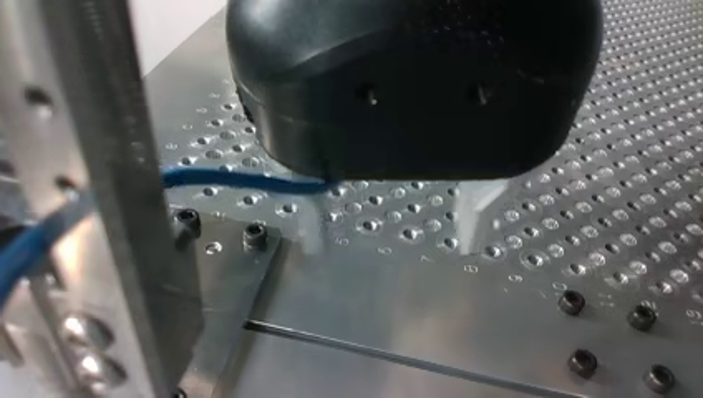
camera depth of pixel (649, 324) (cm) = 21
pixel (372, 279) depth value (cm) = 22
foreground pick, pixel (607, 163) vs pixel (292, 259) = pixel (292, 259)
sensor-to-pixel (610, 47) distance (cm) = 47
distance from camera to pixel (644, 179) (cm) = 31
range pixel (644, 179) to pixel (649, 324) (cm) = 12
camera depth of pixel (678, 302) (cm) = 23
